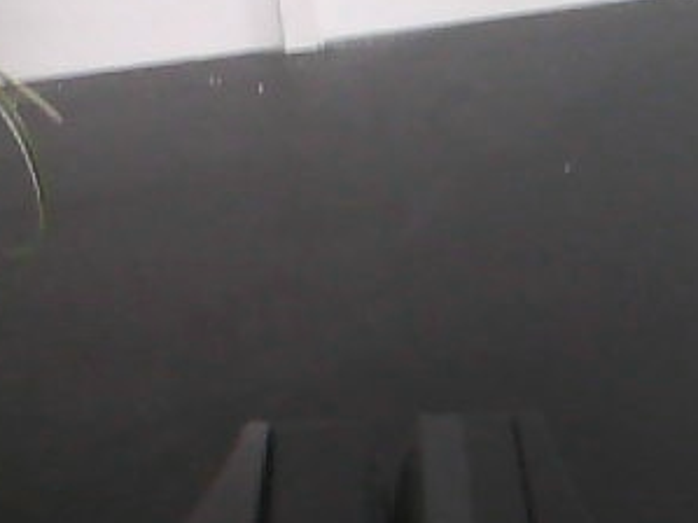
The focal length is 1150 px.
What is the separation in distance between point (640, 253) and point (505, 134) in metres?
0.160

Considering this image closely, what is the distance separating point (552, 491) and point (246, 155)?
56.0 cm

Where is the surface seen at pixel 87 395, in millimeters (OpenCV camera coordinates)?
(-100, 51, 448)

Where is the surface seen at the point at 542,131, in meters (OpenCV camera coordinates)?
(0.110, -0.073, 0.641)

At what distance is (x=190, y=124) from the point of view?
0.700 meters

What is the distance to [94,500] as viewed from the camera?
390 mm

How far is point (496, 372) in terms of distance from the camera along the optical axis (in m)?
0.432

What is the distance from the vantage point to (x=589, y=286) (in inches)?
19.00

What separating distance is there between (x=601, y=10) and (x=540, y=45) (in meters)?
0.088

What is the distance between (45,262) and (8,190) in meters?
0.104

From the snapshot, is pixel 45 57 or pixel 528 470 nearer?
pixel 528 470

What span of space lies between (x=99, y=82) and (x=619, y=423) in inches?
19.95

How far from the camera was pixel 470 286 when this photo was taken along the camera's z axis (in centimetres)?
49.3

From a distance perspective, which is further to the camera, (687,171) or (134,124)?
(134,124)

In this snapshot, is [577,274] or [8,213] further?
[8,213]

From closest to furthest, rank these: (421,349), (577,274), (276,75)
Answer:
(421,349), (577,274), (276,75)

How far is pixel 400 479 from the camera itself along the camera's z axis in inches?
4.22

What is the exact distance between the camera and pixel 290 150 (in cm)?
65.1

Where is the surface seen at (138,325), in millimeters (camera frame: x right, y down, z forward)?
(-89, 27, 491)

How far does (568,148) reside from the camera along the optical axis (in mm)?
617

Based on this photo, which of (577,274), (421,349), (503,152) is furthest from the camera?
(503,152)

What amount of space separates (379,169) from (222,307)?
0.153 meters

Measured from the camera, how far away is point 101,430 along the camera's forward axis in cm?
42.6
